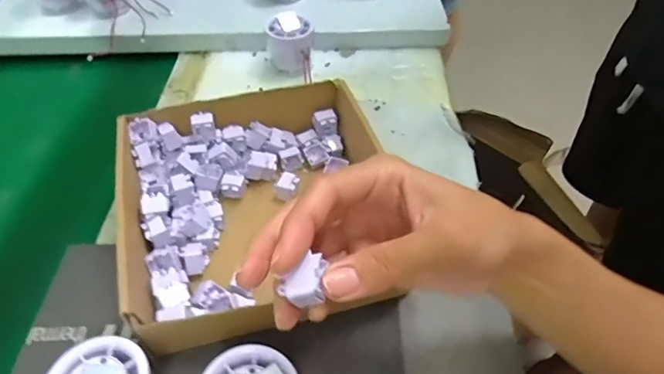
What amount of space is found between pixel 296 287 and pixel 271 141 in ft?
0.88

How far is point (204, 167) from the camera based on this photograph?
413mm

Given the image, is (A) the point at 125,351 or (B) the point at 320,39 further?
(B) the point at 320,39

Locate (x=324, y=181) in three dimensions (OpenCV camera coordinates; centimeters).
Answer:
(-0.3, -0.2, 20.6)

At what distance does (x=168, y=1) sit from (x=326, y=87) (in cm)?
31.7

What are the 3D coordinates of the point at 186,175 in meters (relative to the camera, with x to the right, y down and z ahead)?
(-0.124, -0.010, 0.398)

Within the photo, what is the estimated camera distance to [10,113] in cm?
60.2

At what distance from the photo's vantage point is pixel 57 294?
0.37 meters

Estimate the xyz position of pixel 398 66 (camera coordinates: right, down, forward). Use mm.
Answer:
(82, -148, 574)

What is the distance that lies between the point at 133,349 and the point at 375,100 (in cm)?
35.9

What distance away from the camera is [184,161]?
401 mm

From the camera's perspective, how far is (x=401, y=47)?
60.4cm

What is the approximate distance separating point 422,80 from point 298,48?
0.15 metres

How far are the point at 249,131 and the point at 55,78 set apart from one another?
1.126ft

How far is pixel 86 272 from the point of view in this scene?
0.38 meters

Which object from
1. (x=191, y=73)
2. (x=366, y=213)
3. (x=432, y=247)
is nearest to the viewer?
(x=432, y=247)

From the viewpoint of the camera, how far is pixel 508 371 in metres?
0.33

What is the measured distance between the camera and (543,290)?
264 millimetres

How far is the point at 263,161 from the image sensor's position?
42.9 centimetres

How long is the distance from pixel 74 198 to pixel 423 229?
41.2 centimetres

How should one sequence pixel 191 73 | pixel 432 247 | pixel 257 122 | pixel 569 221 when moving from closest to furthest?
1. pixel 432 247
2. pixel 257 122
3. pixel 191 73
4. pixel 569 221

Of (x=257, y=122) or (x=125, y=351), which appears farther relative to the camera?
(x=257, y=122)

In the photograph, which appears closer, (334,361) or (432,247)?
(432,247)
